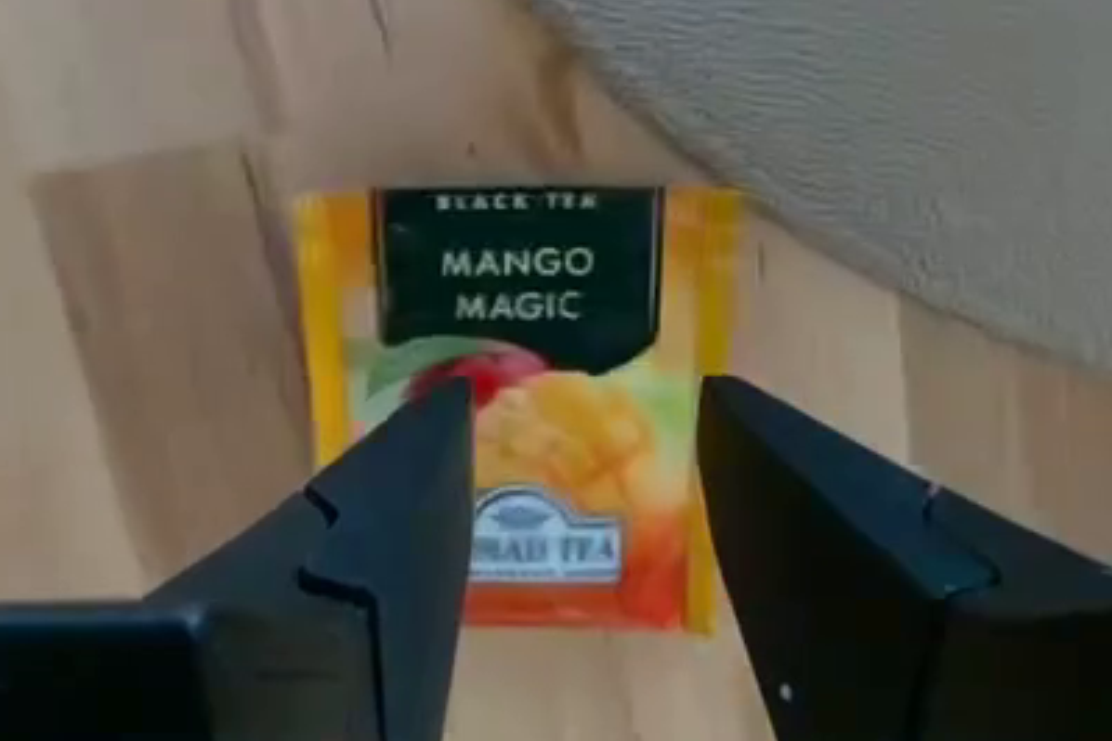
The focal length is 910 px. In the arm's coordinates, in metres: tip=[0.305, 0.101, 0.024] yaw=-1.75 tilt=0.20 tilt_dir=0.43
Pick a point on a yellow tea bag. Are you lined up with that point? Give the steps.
Yellow tea bag: at (525, 349)
Where the gripper would land: (610, 348)
Error right in the picture ≈ -0.013 m
Error up in the picture ≈ 0.000 m
Picture right, in the arm's axes = (cos(yaw), sin(yaw)) = (cos(-1.75), sin(-1.75)) = (-0.178, -0.984)
Picture up, in the arm's axes = (-sin(yaw), cos(yaw)) = (0.984, -0.178)
Move = error right × picture right + error up × picture up = -0.013 × (-0.178, -0.984) + 0.000 × (0.984, -0.178) = (0.002, 0.013) m
Goal = tip + move = (0.305, 0.101) + (0.002, 0.013) = (0.307, 0.114) m
Distance to move = √(0.002² + 0.013²) = 0.013 m
Lined up (within 0.02 m)? 0.013 < 0.02, so yes
